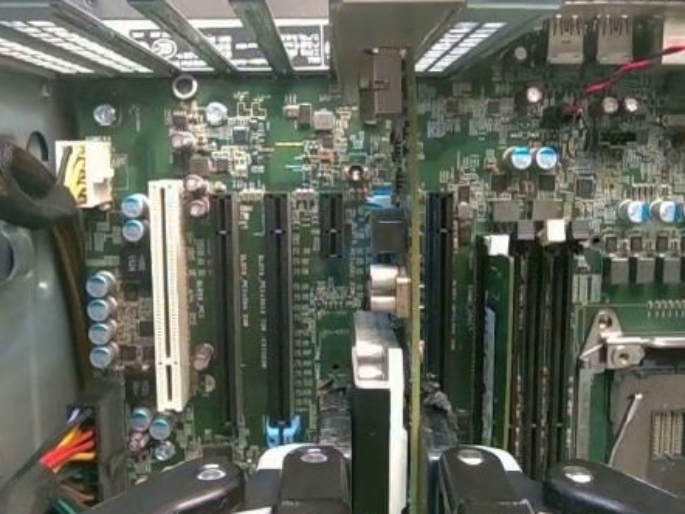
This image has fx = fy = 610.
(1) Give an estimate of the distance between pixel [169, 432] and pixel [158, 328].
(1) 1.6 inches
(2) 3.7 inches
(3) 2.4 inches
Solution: (1)
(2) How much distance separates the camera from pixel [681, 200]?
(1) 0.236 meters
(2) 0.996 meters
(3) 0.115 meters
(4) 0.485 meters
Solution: (1)
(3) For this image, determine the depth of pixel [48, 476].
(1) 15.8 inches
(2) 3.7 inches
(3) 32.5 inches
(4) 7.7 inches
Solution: (4)
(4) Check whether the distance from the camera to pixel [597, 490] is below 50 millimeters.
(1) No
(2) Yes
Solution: (1)
